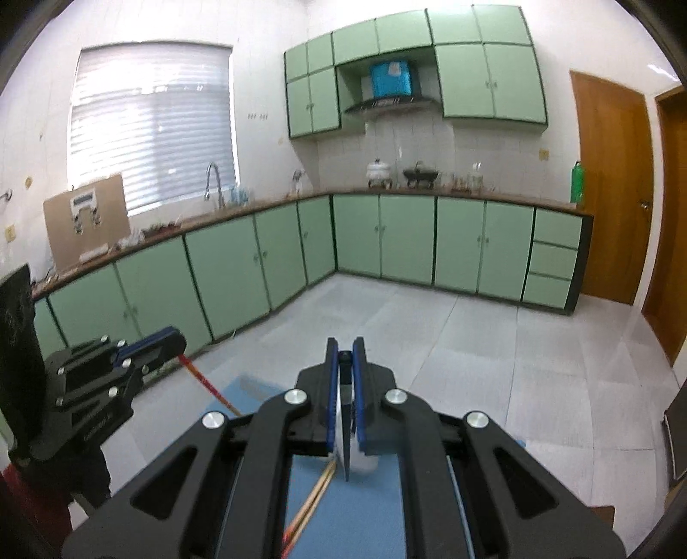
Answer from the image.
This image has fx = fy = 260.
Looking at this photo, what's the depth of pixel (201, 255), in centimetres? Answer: 133 cm
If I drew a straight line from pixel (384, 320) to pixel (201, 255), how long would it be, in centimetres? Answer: 120 cm
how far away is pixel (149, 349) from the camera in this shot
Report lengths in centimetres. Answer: 14 cm
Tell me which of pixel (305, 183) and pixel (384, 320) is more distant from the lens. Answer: Pixel (305, 183)
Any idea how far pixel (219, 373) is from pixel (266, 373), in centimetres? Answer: 28 cm
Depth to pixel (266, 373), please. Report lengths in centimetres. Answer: 129 cm
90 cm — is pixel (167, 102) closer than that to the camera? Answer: Nope
